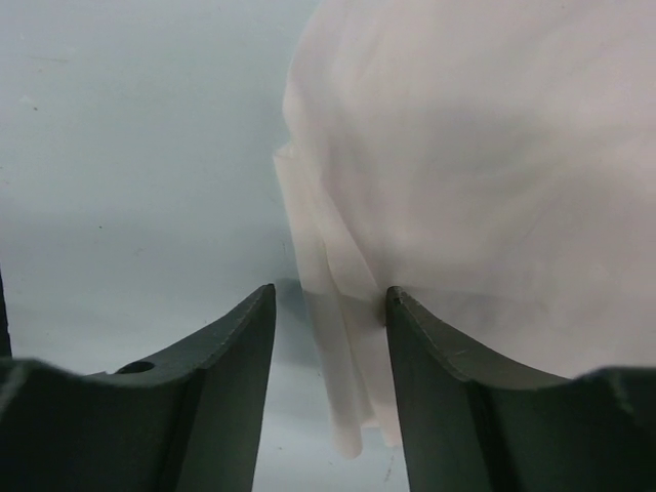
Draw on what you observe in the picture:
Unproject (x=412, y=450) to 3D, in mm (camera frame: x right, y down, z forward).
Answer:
(20, 51, 102)

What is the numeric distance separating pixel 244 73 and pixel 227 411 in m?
0.11

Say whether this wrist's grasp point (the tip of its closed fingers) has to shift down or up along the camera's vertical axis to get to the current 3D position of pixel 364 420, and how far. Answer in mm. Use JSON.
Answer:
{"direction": "down", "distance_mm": 56}

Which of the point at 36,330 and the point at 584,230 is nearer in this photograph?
the point at 584,230

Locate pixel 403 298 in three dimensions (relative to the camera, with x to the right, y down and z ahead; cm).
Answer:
(2.2, 1.6, 12.7)

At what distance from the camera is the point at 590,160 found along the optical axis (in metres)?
0.13

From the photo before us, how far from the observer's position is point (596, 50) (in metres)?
0.12

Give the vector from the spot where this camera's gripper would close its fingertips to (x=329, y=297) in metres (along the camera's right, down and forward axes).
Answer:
(0.000, 0.002, 0.002)

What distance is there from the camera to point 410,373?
10.3 cm

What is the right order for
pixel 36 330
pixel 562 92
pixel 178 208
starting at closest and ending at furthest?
pixel 562 92 → pixel 178 208 → pixel 36 330

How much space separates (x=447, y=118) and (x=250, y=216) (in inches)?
3.03

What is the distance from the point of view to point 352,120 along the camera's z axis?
135 millimetres

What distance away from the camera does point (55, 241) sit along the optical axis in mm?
159

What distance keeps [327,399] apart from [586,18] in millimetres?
163

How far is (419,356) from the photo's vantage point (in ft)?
0.30

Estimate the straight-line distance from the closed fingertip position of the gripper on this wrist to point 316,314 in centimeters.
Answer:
1.1

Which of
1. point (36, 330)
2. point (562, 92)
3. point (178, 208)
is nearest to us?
point (562, 92)

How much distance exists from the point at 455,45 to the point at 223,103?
7.8 centimetres

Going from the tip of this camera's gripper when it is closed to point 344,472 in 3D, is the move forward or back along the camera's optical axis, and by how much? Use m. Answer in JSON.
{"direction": "forward", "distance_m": 0.034}

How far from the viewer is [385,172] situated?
139 millimetres

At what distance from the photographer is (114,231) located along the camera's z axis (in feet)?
0.51

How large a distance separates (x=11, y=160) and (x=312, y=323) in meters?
0.13

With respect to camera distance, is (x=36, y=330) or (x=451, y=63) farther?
(x=36, y=330)

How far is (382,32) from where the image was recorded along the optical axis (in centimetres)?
12.6

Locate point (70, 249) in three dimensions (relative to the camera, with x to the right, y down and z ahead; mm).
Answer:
(-105, 0, 159)

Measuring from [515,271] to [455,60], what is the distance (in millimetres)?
76
